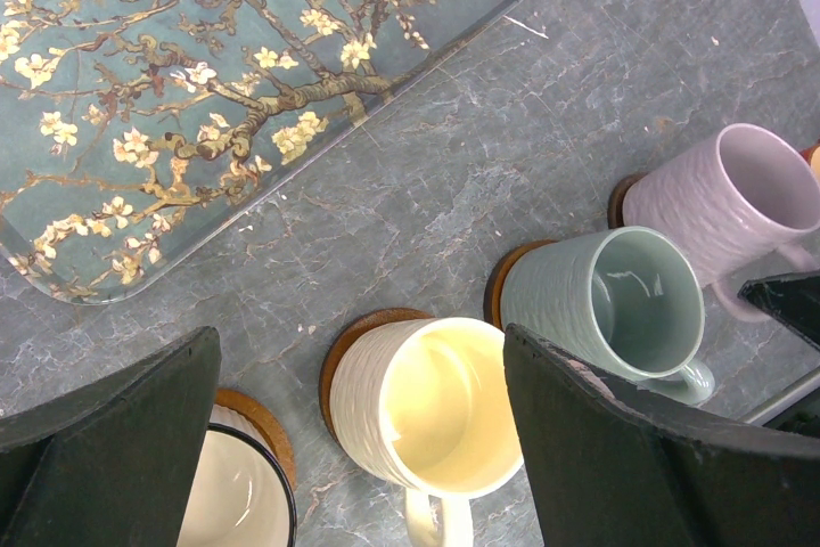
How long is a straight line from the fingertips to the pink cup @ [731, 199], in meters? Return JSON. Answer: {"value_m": 0.314}
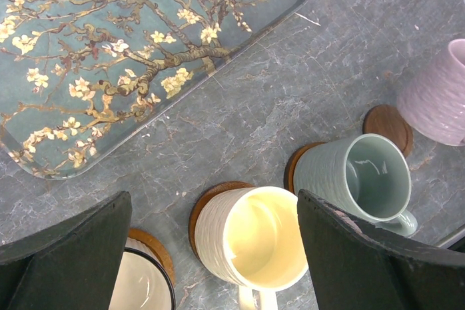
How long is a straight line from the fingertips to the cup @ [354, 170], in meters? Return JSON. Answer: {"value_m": 0.276}
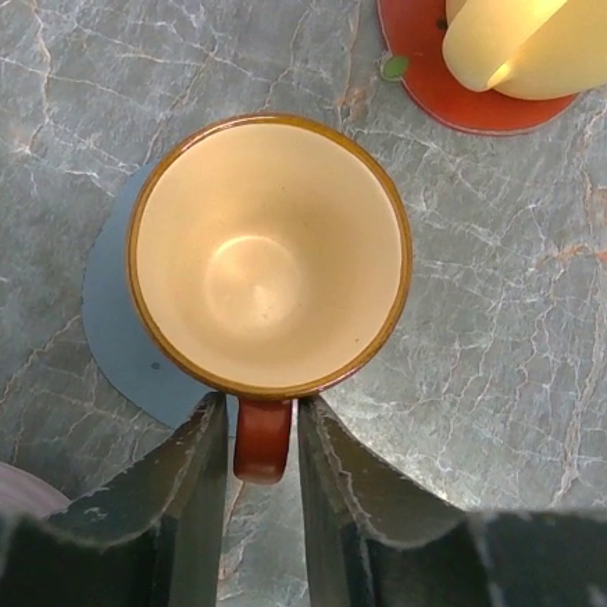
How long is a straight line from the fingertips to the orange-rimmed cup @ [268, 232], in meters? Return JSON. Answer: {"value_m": 0.043}
